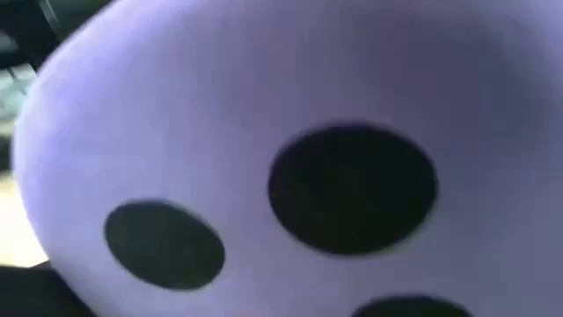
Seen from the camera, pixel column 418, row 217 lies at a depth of 4.6 centimetres.
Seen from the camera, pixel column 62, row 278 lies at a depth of 4.8 centimetres.
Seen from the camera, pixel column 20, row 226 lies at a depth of 26.2 centimetres.
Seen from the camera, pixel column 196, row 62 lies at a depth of 4.4 centimetres.
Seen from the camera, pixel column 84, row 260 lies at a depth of 5.6 centimetres.
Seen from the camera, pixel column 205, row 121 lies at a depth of 4.6 centimetres.
